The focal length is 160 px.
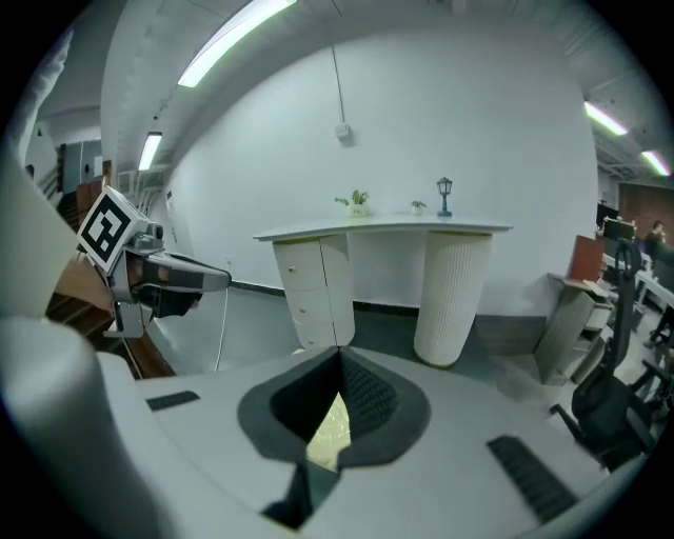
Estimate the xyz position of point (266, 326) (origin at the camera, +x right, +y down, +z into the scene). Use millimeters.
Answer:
(-605, 501, 1240)

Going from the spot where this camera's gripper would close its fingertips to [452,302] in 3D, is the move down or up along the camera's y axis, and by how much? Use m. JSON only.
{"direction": "down", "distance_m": 0.092}

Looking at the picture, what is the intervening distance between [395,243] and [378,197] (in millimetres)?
323

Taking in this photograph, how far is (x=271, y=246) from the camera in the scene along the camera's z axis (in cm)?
148.4

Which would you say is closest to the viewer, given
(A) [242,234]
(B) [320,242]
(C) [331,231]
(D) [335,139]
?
(C) [331,231]

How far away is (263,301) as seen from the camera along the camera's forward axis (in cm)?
162.7

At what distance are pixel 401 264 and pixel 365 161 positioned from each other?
72.7 centimetres

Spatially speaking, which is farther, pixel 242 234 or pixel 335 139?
pixel 242 234

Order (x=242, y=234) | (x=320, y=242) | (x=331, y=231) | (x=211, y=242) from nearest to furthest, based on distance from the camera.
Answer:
1. (x=331, y=231)
2. (x=320, y=242)
3. (x=242, y=234)
4. (x=211, y=242)

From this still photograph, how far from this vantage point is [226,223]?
165.7cm

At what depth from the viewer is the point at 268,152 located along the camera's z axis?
1125mm

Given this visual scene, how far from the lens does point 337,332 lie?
0.874m

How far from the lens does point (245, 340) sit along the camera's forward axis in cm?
109.6

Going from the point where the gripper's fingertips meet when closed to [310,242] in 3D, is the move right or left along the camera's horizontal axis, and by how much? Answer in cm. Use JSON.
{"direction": "left", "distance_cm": 11.0}

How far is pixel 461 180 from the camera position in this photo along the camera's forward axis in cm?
72.3

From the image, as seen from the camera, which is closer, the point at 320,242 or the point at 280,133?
the point at 320,242

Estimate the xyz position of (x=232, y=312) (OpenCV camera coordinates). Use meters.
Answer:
(-1.137, 0.474, 1.490)

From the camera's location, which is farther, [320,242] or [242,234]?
[242,234]

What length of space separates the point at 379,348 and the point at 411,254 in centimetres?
65.0

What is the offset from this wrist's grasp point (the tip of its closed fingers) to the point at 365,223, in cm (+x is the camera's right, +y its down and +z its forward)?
(10.6, -21.1, 44.0)

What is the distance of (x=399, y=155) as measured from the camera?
0.812m

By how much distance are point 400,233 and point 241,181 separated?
5.156 feet

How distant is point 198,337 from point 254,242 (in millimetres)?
1094

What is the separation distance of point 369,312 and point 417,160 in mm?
1144

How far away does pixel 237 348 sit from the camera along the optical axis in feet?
3.319

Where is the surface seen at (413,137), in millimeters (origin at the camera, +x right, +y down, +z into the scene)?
(450, -784, 738)

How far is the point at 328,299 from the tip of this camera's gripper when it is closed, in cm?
67.8
